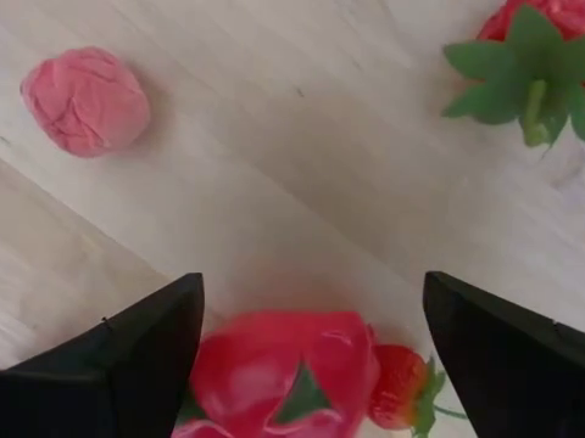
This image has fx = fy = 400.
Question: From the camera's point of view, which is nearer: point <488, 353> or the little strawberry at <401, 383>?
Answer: point <488, 353>

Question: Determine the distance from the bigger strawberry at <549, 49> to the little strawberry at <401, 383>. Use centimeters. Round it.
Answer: around 9 centimeters

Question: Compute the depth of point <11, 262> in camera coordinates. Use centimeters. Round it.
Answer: around 13 centimeters

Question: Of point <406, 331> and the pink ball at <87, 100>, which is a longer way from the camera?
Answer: point <406, 331>

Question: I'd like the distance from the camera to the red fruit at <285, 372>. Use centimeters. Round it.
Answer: around 9 centimeters

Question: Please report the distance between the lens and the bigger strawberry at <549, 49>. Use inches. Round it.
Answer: around 3 inches

